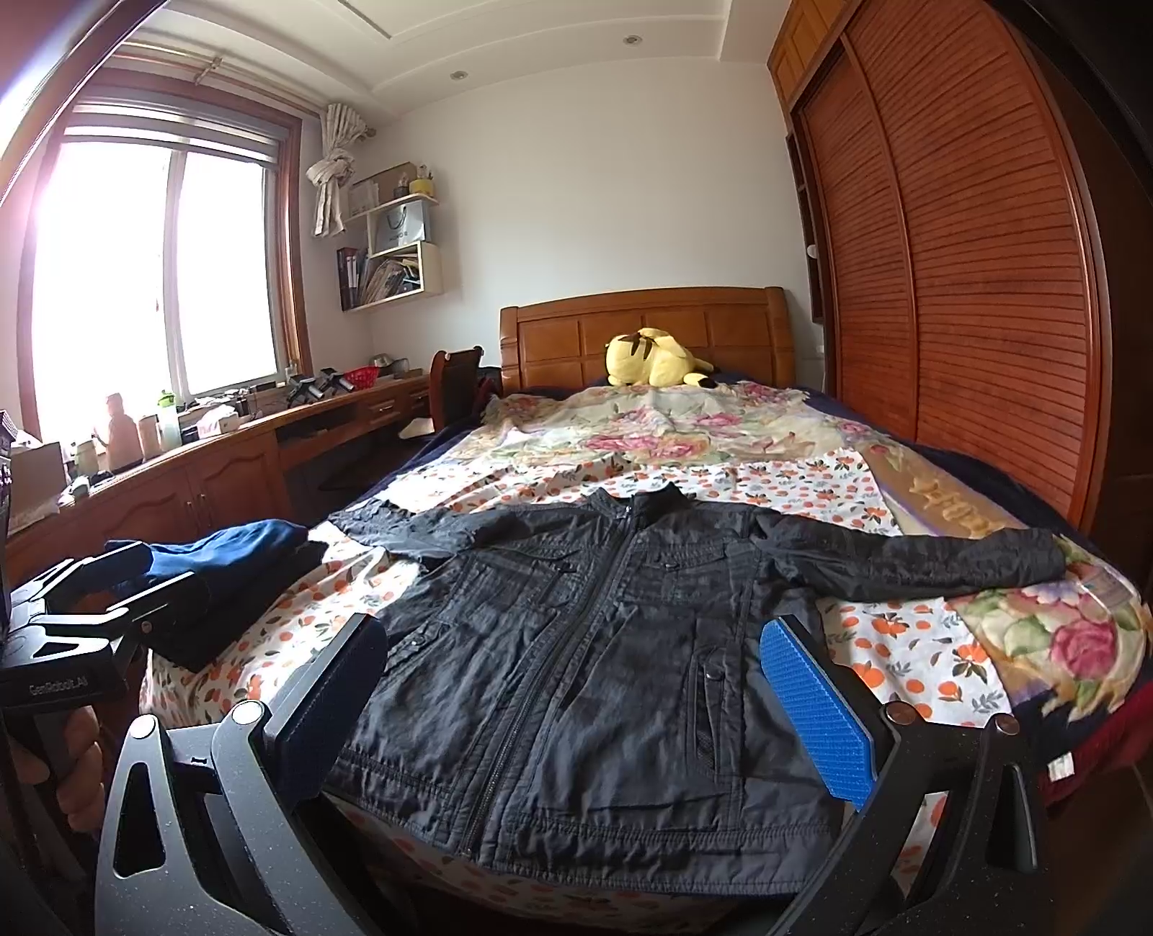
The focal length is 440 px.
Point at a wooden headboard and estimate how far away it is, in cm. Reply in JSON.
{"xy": [734, 326], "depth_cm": 190.3}
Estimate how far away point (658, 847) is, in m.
0.183
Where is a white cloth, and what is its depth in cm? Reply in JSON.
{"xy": [338, 170], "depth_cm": 156.2}
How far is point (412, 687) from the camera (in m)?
0.327
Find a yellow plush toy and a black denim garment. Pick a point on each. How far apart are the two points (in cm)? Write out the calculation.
Yellow plush toy: pixel (646, 356), depth ≈ 180.2 cm
Black denim garment: pixel (574, 713), depth ≈ 29.1 cm
Offset in the image plane ≈ 80.5 cm
Depth offset = 180.2 − 29.1 = 151.1 cm
Total distance = √(offset in the image plane² + depth offset²) = √(80.5² + 151.1²) = 171.2 cm
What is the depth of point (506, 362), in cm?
212.3
